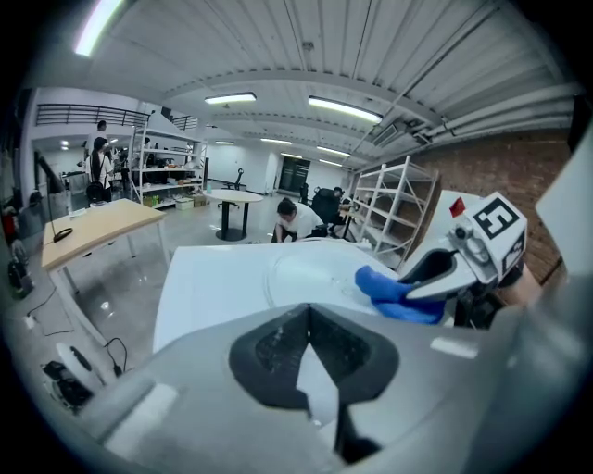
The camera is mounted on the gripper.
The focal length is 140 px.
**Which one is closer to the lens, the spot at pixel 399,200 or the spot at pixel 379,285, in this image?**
spot at pixel 379,285

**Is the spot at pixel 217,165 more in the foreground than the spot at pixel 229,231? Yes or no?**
No

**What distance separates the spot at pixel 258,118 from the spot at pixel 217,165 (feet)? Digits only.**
10.1

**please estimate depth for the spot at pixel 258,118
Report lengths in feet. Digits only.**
10.2

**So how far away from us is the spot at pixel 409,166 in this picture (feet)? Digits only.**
5.3

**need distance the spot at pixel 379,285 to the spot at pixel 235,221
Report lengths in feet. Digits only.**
10.7

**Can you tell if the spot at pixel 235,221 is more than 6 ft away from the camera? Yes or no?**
Yes

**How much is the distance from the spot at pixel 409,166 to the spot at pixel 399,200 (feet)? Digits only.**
3.8

